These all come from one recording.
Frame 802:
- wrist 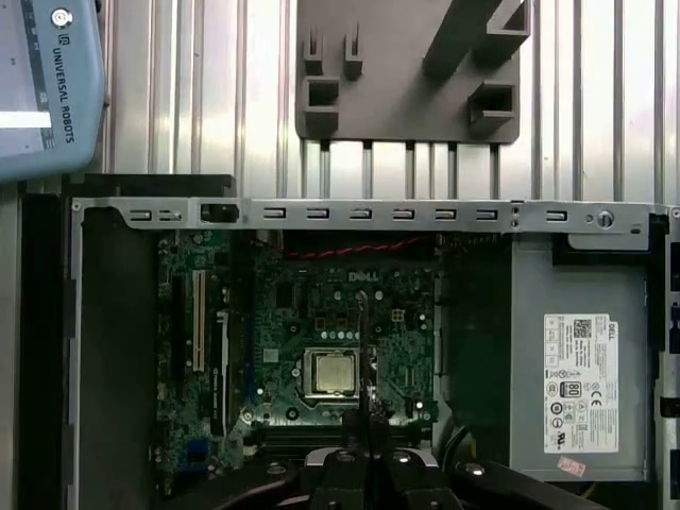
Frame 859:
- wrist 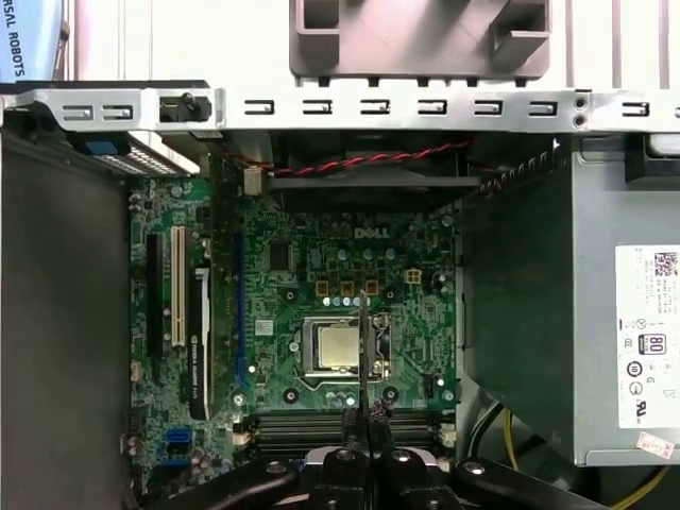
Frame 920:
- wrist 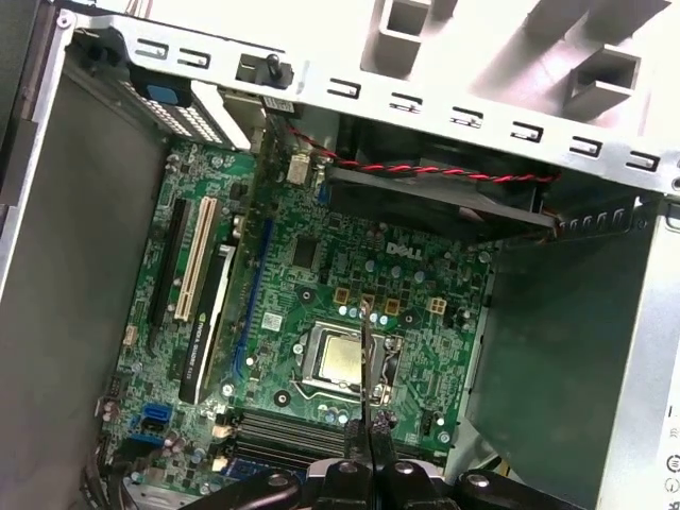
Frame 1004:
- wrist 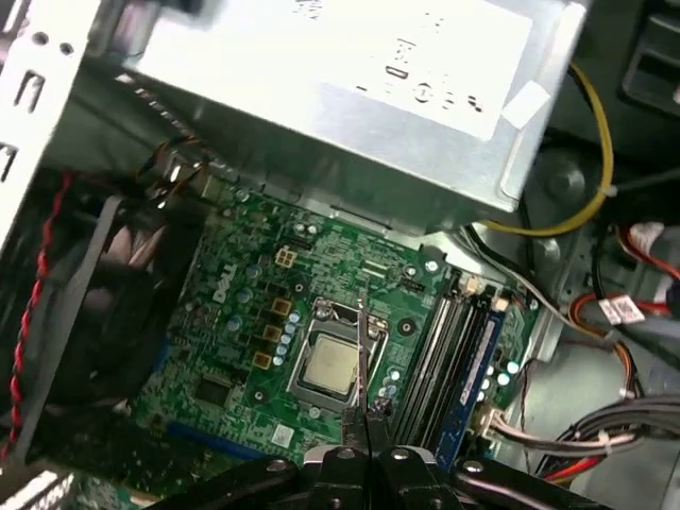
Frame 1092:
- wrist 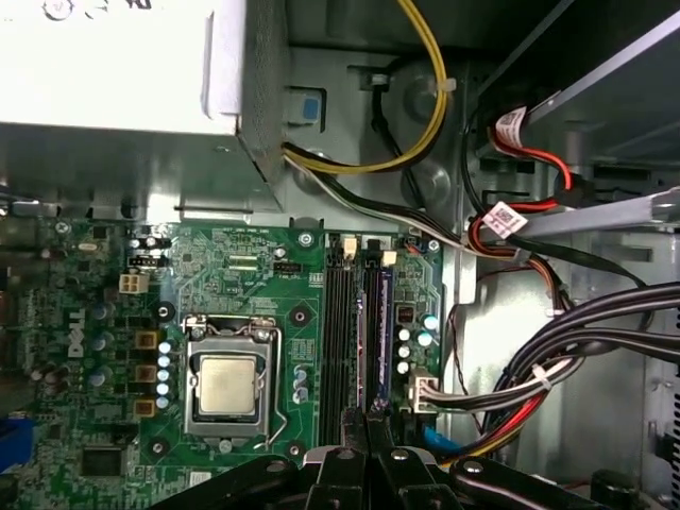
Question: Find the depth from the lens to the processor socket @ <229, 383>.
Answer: approximately 22.7 cm

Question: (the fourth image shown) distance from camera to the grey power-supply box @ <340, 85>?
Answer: approximately 13.4 cm

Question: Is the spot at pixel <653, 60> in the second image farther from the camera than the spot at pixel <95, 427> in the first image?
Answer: yes

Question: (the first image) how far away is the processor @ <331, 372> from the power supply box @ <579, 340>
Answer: approximately 20.0 cm

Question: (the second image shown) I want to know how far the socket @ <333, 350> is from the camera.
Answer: approximately 31.0 cm

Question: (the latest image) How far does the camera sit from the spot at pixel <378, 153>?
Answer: approximately 25.0 cm

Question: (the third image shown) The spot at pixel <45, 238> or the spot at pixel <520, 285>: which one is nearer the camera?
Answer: the spot at pixel <45, 238>

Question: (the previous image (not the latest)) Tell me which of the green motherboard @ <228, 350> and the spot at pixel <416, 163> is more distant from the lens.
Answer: the green motherboard @ <228, 350>

